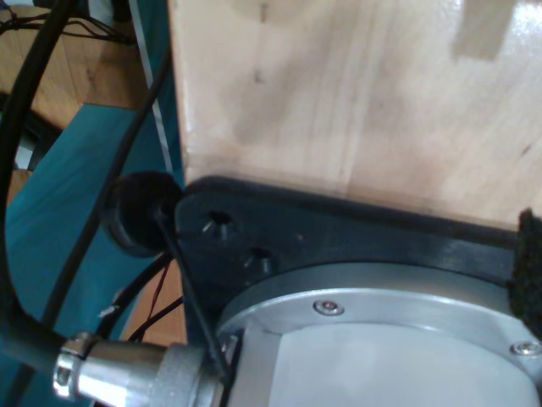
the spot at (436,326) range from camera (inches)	5
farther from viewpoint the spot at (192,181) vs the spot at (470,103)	spot at (192,181)
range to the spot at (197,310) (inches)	5
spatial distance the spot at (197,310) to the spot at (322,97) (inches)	3
